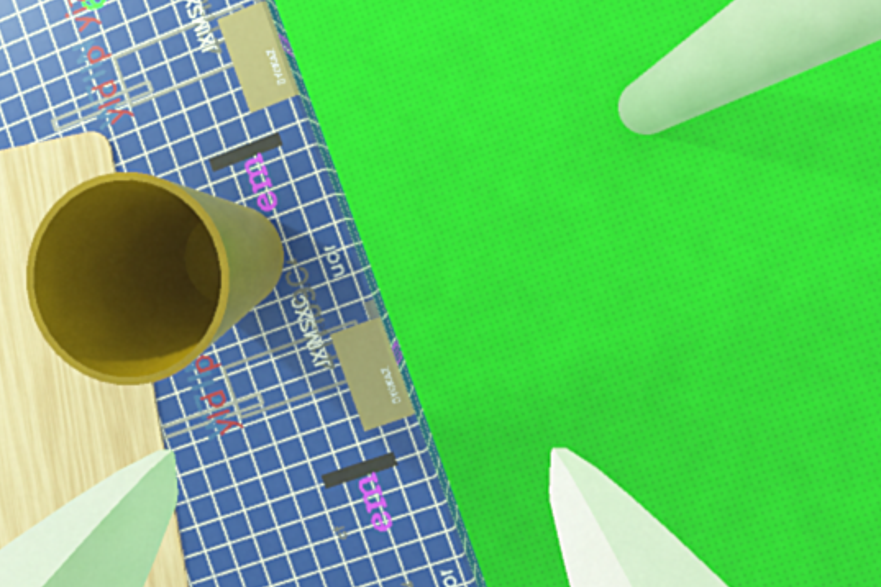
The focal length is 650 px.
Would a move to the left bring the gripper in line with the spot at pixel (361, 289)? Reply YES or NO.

YES

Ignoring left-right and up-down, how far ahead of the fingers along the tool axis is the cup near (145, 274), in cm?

17.9 cm

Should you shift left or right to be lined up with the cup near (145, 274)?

Left

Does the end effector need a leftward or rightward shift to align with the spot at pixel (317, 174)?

Left

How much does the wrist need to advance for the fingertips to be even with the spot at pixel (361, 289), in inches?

8.0 in

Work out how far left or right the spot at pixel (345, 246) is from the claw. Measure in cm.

2.5 cm to the left

